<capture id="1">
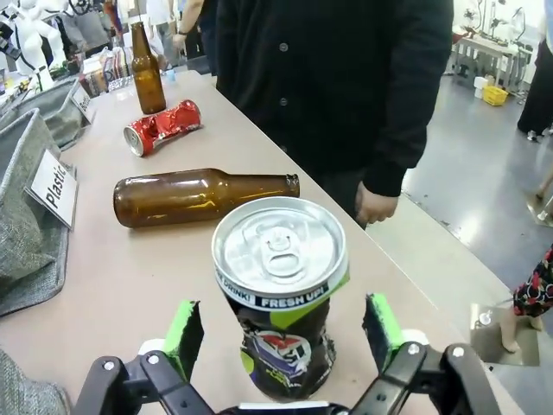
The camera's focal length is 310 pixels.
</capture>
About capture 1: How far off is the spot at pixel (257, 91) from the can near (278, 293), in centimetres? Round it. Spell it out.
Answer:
Fifty-three centimetres
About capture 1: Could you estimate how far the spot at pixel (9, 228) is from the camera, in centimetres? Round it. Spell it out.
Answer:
Twenty centimetres
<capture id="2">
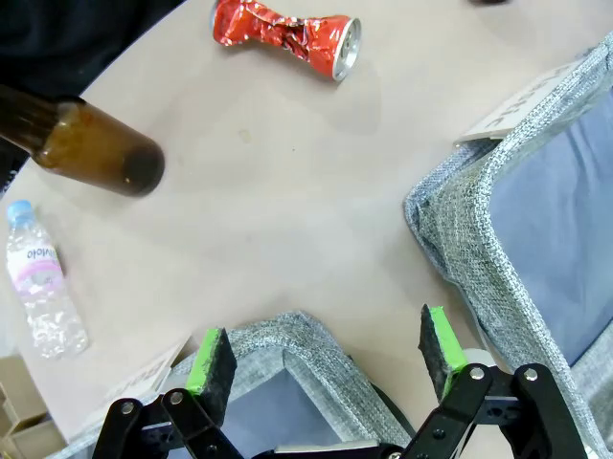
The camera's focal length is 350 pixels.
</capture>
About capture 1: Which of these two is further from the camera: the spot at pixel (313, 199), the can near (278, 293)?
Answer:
The spot at pixel (313, 199)
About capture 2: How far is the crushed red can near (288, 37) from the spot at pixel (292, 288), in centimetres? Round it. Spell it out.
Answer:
Nineteen centimetres
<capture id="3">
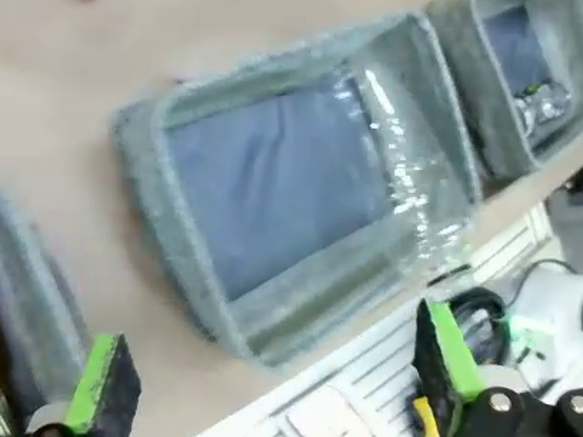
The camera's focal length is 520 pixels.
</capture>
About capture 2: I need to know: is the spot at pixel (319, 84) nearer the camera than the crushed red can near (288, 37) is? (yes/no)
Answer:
No
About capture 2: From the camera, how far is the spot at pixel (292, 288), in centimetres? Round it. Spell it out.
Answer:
Twenty-five centimetres
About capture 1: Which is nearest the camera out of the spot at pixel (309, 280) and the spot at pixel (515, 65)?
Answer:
The spot at pixel (309, 280)
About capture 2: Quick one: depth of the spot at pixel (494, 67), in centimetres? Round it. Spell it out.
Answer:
Twenty-four centimetres
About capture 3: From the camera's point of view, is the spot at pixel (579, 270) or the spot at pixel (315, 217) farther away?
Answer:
The spot at pixel (579, 270)
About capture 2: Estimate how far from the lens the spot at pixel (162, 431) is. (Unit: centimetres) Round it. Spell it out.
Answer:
Nine centimetres
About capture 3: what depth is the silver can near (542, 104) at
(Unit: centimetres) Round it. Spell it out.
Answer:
Sixty-two centimetres
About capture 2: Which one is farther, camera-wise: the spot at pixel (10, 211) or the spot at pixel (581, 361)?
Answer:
The spot at pixel (10, 211)
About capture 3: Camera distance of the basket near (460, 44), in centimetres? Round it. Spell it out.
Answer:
Fifty-four centimetres
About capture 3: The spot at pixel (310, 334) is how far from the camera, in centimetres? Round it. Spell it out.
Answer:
Forty centimetres
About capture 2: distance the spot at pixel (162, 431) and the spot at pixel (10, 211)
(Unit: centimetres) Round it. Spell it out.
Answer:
Thirty-two centimetres
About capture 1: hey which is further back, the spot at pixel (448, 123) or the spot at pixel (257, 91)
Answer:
The spot at pixel (448, 123)
